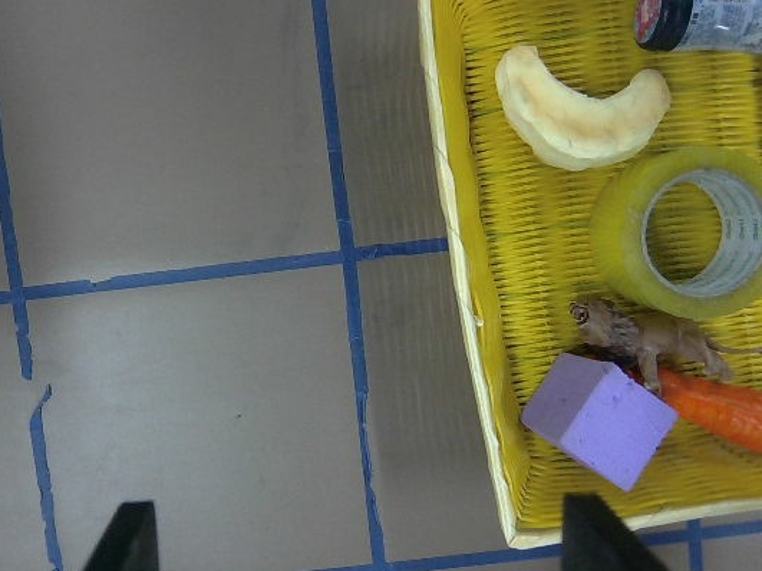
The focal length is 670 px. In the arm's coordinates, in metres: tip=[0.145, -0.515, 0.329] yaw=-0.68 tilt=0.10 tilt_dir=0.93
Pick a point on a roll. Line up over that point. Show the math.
Roll: at (725, 286)
Going straight down, the gripper lands at: (328, 349)
Error right in the picture: about 0.258 m
Error up in the picture: about 0.042 m
Picture right, in the arm's axes = (cos(yaw), sin(yaw)) = (cos(-0.68), sin(-0.68)) = (0.778, -0.629)
Picture up, in the arm's axes = (-sin(yaw), cos(yaw)) = (0.629, 0.778)
Move = error right * picture right + error up * picture up = 0.258 * (0.778, -0.629) + 0.042 * (0.629, 0.778) = (0.227, -0.130) m
New position = tip + move = (0.145, -0.515) + (0.227, -0.130) = (0.372, -0.645) m
Length of the move = sqrt(0.227^2 + (-0.130)^2) = 0.262 m
Lined up before the move (within 0.02 m)? 0.262 >= 0.02, so no
